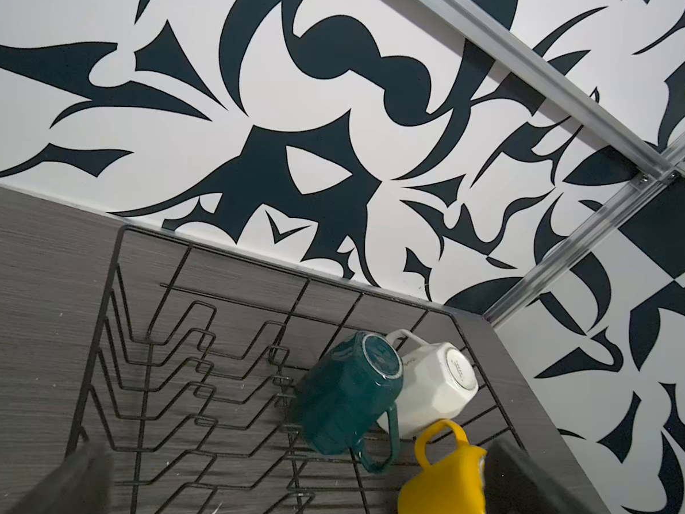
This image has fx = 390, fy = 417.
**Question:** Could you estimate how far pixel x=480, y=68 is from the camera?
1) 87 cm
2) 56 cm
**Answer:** 2) 56 cm

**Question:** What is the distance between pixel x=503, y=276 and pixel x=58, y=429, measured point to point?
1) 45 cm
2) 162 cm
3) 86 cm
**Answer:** 3) 86 cm

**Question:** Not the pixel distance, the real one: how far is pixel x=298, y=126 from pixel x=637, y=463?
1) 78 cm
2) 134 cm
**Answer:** 1) 78 cm

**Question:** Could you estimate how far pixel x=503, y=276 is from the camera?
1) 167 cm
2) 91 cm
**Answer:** 2) 91 cm

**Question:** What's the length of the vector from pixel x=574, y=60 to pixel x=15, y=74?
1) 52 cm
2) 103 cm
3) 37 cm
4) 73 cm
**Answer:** 4) 73 cm

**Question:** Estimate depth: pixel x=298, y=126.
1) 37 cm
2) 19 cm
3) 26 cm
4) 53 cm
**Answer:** 4) 53 cm

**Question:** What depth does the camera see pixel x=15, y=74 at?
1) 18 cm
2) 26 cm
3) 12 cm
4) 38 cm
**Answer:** 4) 38 cm

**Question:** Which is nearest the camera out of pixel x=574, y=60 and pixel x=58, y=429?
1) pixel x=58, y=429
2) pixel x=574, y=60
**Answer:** 1) pixel x=58, y=429

